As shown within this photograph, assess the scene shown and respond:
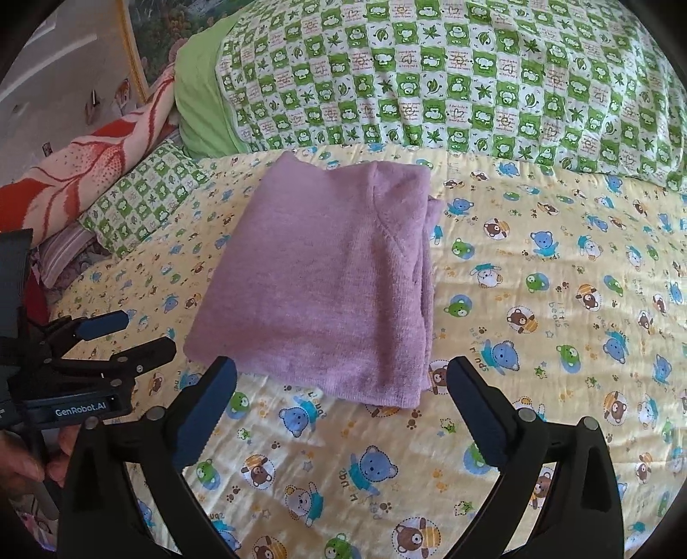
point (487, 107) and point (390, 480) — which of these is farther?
point (487, 107)

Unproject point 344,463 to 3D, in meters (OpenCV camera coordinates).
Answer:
(0.002, 0.125, 0.154)

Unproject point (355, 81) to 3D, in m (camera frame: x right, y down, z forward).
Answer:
(0.024, -0.338, 0.348)

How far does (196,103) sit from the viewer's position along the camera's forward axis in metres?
0.495

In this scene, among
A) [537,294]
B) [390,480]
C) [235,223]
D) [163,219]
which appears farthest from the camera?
[163,219]

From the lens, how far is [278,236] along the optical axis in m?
0.250

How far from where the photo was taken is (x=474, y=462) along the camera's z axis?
0.126m

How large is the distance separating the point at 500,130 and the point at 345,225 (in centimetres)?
31.0

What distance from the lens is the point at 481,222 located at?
0.888 feet

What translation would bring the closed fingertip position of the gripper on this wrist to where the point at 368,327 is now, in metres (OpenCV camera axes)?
(0.019, -0.005, 0.060)

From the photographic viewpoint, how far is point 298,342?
191 mm

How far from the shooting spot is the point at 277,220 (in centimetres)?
26.5

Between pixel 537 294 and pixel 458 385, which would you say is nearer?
pixel 458 385

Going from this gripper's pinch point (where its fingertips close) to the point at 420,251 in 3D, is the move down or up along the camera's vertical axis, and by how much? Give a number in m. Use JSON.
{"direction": "up", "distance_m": 0.066}

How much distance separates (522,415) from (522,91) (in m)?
0.430

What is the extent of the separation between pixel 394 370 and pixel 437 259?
160 mm

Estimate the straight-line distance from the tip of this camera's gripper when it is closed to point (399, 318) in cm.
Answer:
6.0

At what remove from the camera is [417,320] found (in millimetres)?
174

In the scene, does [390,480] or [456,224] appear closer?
[390,480]

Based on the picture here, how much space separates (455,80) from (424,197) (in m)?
0.236

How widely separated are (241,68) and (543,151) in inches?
23.01

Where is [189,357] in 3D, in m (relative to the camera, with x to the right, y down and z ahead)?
(-0.150, 0.073, 0.226)

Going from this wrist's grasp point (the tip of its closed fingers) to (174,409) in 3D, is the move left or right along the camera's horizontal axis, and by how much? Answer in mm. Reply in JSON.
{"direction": "left", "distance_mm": 55}

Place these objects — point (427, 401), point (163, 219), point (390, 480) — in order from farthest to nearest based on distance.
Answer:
point (163, 219) → point (427, 401) → point (390, 480)

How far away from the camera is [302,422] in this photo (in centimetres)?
19.2

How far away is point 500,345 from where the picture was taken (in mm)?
185

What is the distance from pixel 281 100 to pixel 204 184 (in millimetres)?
282
